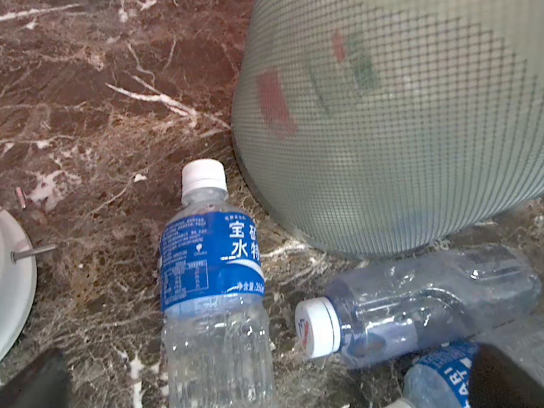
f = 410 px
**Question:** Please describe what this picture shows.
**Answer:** The picture shows several clear plastic bottles lying on a dark brown marbled surface beside a large grey mesh container, with part of a white round object at the left edge.

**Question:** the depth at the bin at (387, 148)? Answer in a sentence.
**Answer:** I'd say 201 millimetres.

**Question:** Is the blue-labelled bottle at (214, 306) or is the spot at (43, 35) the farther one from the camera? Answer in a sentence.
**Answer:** It's the spot at (43, 35).

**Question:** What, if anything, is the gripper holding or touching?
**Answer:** The gripper does not appear to be holding anything, although one dark fingertip overlaps a bottle in the lower right of the view.

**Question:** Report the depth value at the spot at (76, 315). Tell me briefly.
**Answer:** About 273 millimetres.

